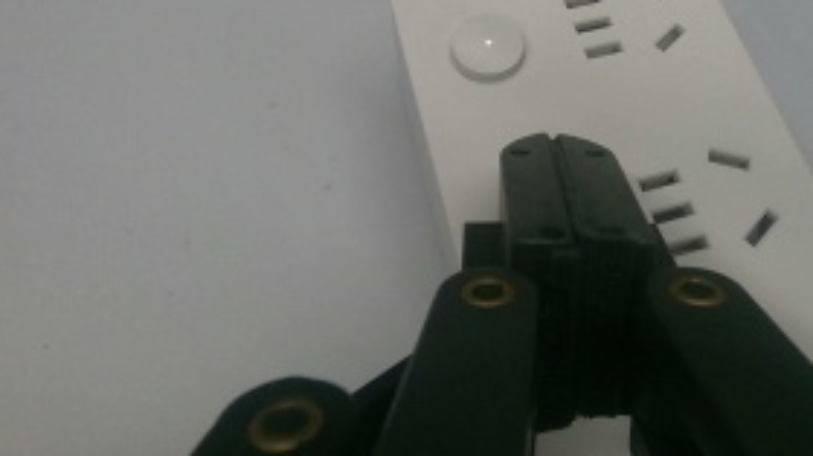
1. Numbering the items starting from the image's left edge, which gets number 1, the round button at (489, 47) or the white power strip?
The round button.
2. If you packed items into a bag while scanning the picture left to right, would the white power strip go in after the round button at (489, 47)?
Yes.
